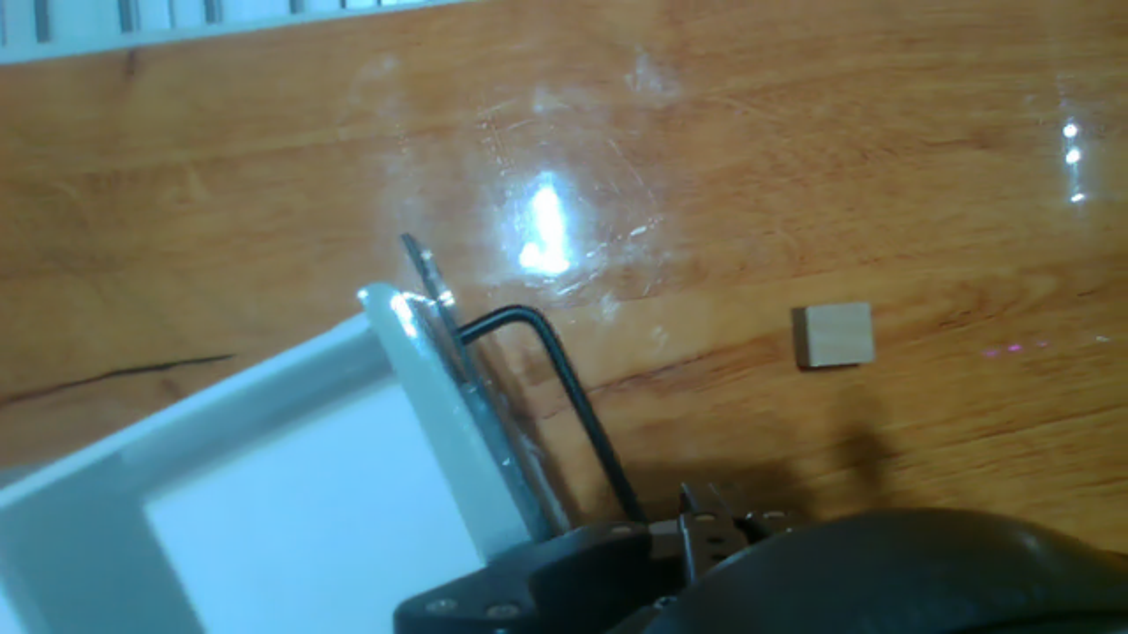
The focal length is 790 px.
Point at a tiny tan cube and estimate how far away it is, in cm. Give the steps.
Location: (836, 324)
Edge pixels: (831, 306), (836, 365)
Size in pixels = sqrt((836 - 831)**2 + (365 - 306)**2) = 59 px
Real size ~ 2.9 cm
Distance = focal length * real size / size in pixels = 790 * 2.9 / 59 = 38.8 cm
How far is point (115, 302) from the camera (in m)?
0.415
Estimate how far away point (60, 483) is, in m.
0.231
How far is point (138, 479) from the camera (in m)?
0.298
